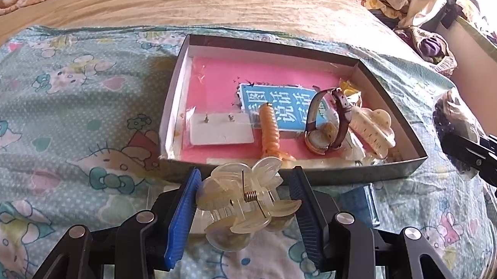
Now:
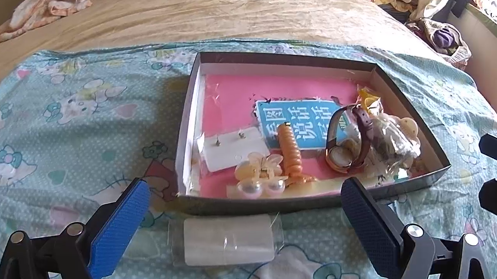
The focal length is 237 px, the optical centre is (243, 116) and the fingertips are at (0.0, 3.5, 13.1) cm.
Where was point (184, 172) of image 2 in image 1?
[167, 141]
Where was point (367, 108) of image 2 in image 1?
[346, 97]
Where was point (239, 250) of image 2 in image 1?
[215, 219]
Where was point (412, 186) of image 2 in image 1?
[389, 175]
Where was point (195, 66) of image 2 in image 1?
[183, 47]
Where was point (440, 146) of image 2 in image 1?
[418, 141]
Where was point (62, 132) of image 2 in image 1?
[50, 101]
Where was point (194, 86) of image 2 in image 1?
[181, 65]
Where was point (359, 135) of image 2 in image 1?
[338, 120]
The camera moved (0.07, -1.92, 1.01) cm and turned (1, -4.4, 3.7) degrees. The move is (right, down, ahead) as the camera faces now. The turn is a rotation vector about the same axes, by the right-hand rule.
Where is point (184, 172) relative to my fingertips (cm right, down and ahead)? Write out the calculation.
In image 1: (167, 141)
Lens distortion: too large to triangulate
Estimated depth ≈ 19.5 cm
Right of the camera ≈ -5.0 cm
Down from the camera ≈ 4.8 cm
From the fingertips = (right, down, depth) − fingertips = (-5.0, 4.8, 19.5) − (0.0, 3.5, 13.1) = (-5.0, 1.3, 6.4) cm
Between the fingers? no
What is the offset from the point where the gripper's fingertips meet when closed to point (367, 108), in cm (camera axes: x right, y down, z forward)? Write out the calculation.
In image 1: (346, 97)
Lens distortion: large, but it has little effect on this depth
With the camera's turn undone = (346, 97) rotated by (-1, 4.4, -3.7) degrees = (367, 93)
Shift in y = 93 − 108 = -15 px
Pixels from centre = 93 − 116 = -23 px
Depth = (focal length × move down − pixels from centre × move ahead) / shift = (237 × (-1.92) − (-23) × 1.01) / (-15) = (-455.04 − (-23.23)) / (-15) = -431.81 / (-15) = 28.8 cm
Right of the camera ≈ 16.7 cm
Down from the camera ≈ -1.1 cm
From the fingertips = (right, down, depth) − fingertips = (16.7, -1.1, 28.8) − (0.0, 3.5, 13.1) = (16.7, -4.6, 15.7) cm
Between the fingers? no
